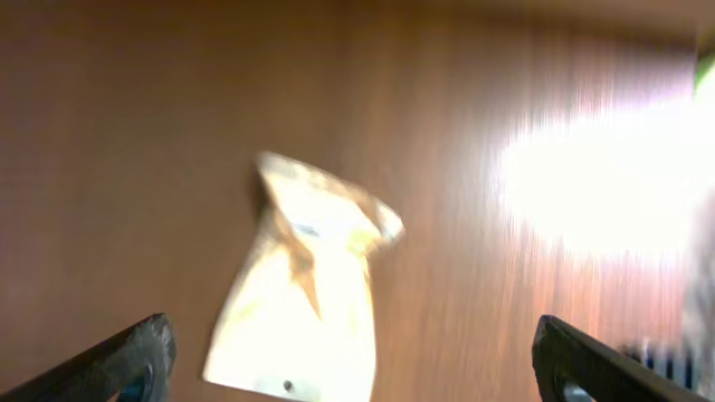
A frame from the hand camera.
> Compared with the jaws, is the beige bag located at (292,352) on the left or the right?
Left
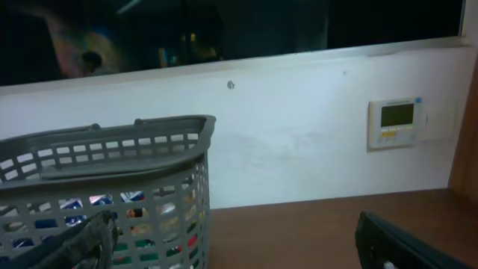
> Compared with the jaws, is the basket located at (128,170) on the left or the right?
Left
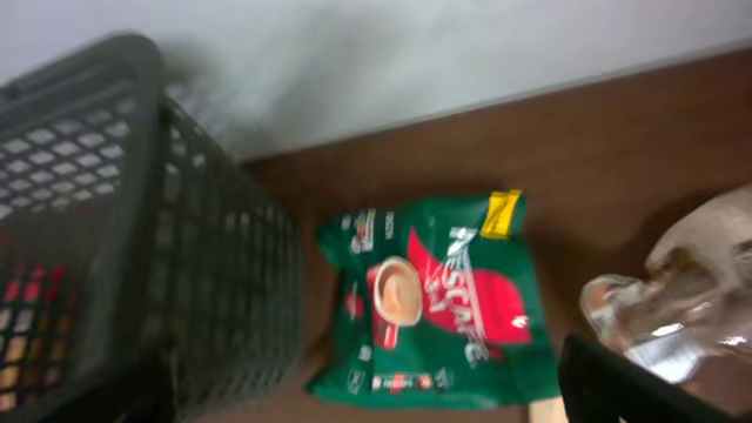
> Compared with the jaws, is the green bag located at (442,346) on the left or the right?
Right
